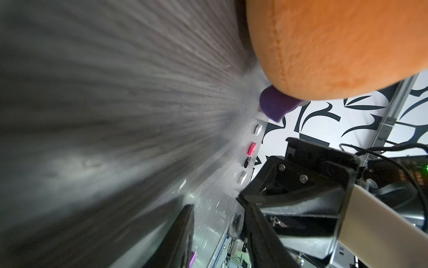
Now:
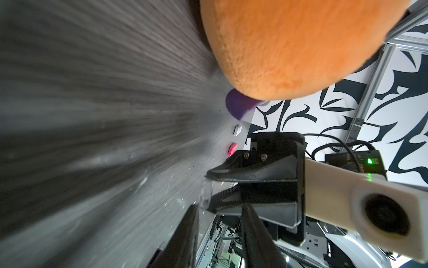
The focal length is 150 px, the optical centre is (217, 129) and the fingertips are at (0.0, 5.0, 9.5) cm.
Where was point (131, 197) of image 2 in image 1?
[174, 200]
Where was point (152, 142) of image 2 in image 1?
[193, 144]
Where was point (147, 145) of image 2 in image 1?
[189, 147]
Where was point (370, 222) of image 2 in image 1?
out of view
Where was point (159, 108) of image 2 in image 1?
[201, 110]
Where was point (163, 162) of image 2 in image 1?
[199, 164]
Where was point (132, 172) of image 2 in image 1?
[176, 175]
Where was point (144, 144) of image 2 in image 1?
[187, 146]
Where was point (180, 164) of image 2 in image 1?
[211, 166]
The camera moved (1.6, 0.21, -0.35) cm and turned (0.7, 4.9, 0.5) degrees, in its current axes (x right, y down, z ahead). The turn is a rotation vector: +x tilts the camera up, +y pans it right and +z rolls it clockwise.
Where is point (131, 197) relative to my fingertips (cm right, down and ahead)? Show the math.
Same point in image 1: (174, 200)
Lens distortion: small
With the camera's turn undone = (174, 200) rotated by (-0.7, -4.9, -0.5) degrees = (160, 205)
Shift in x = 160 - 131 = 29 px
Pixels from centre = 160 - 217 = -57 px
Depth = (focal length · move right - pixels from centre · move ahead) / shift = (150 · 1.6 - (-57) · (-0.35)) / 29 = (240 - 19.95) / 29 = 220.05 / 29 = 7.6 cm
Right of the camera = (x - centre x) · depth / focal length = (131 - 217) · 7.6 / 150 = -4.4 cm
Down from the camera = (y - centre y) · depth / focal length = (197 - 129) · 7.6 / 150 = 3.4 cm
Offset = (right, down, depth) - fingertips = (-4.4, 3.4, 7.6) - (0.0, 5.0, 9.5) = (-4.4, -1.6, -1.9) cm
Would closing now pinch that exact spot? no
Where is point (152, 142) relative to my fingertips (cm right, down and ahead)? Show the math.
Same point in image 1: (193, 144)
Lens distortion: small
With the camera's turn undone = (193, 144) rotated by (-0.7, -4.9, -0.5) degrees = (180, 146)
Shift in x = 180 - 152 = 28 px
Pixels from centre = 180 - 217 = -37 px
Depth = (focal length · move right - pixels from centre · move ahead) / shift = (150 · 1.6 - (-37) · (-0.35)) / 28 = (240 - 12.95) / 28 = 227.05 / 28 = 8.1 cm
Right of the camera = (x - centre x) · depth / focal length = (152 - 217) · 8.1 / 150 = -3.5 cm
Down from the camera = (y - centre y) · depth / focal length = (142 - 129) · 8.1 / 150 = 0.7 cm
Offset = (right, down, depth) - fingertips = (-3.5, 0.7, 8.1) - (0.0, 5.0, 9.5) = (-3.5, -4.3, -1.4) cm
Would closing now pinch that exact spot? no
